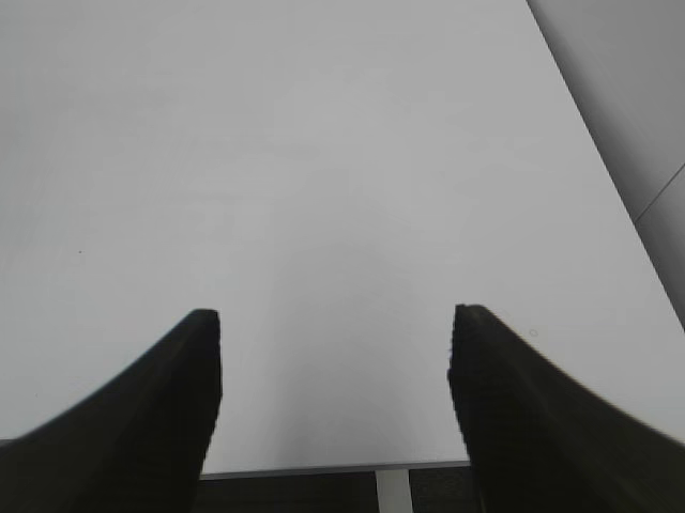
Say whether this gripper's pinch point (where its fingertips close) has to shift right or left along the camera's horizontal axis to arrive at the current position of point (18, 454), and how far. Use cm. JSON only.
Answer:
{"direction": "left", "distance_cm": 4.0}

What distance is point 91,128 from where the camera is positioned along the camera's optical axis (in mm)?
466

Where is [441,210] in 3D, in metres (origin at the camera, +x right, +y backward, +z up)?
(0.083, -0.452, 0.023)

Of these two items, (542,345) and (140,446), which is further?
(542,345)

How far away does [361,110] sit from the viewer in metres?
0.515

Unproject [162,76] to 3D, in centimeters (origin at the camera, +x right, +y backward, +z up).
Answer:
(-17.8, -51.4, 15.7)

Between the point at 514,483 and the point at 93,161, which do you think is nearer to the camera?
the point at 514,483

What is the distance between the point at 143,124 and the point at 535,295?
36.6cm

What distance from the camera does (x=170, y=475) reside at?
0.088 metres

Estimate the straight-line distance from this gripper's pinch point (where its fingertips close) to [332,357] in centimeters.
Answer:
25.1

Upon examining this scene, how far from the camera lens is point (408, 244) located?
1.405ft

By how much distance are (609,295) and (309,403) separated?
0.825 feet

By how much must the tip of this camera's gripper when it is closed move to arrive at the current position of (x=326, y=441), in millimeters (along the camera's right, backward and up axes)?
(-10, -213, -104)

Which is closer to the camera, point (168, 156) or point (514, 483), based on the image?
point (514, 483)

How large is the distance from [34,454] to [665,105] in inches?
20.79

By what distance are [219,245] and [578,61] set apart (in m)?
0.444

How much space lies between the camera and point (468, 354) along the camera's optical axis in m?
0.110

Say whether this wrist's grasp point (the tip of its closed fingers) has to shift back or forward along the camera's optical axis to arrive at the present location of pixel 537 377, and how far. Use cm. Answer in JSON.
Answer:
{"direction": "back", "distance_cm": 3.4}

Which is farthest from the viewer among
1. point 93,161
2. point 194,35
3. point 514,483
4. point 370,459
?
point 194,35

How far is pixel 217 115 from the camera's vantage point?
0.491m

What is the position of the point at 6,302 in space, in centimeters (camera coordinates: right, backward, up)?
(-23.3, -36.5, -4.6)

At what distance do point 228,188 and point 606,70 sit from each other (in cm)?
39.8

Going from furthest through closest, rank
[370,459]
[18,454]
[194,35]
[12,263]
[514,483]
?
1. [194,35]
2. [12,263]
3. [370,459]
4. [514,483]
5. [18,454]

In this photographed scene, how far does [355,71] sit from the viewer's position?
1.803 ft

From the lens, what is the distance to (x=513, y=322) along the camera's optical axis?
39.6cm

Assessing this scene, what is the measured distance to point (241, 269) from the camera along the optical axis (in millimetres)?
398

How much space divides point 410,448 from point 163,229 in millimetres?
244
